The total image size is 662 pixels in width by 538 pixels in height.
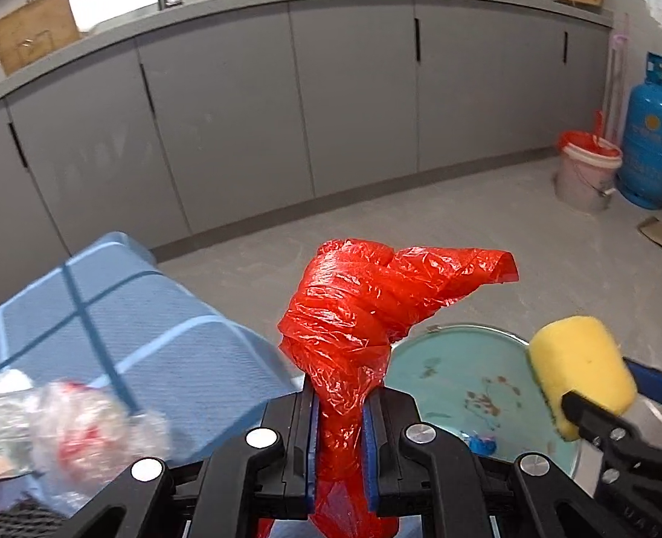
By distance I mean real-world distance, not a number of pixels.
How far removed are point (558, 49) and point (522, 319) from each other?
3.980ft

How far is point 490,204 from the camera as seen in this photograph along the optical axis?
4.140 ft

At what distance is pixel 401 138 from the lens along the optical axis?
120.8cm

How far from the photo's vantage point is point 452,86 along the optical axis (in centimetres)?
114.7

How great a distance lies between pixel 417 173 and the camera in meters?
1.319

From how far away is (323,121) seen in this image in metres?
1.082

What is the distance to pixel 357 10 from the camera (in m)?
0.896

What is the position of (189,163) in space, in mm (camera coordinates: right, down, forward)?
(-412, -308, 1007)

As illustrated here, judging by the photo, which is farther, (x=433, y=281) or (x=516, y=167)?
(x=516, y=167)

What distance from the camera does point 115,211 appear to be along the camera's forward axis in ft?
3.249

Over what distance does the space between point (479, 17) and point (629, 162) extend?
862 mm

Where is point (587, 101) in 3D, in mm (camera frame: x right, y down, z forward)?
(1271, -838, 1394)

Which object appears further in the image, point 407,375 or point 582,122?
point 582,122

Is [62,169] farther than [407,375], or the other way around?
[62,169]

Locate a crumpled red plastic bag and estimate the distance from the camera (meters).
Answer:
(369, 311), 0.110 meters

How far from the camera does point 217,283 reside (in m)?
1.075

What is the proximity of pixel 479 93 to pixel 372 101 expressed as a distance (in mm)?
445

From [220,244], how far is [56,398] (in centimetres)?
109.4
